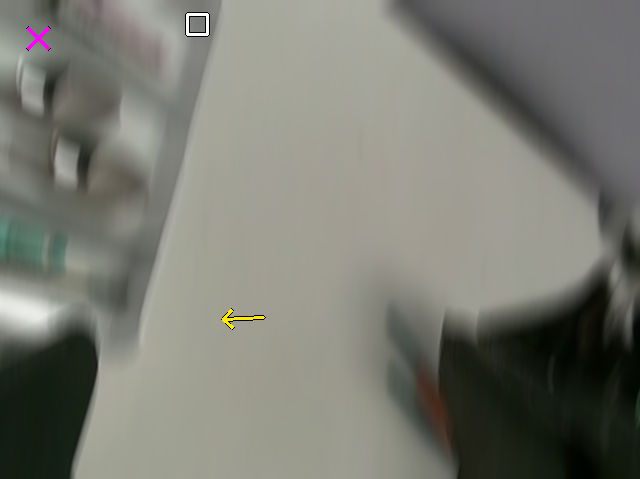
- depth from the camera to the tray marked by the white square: 445 millimeters
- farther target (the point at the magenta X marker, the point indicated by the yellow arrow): The point indicated by the yellow arrow
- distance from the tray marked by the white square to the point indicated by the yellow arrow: 211 millimeters
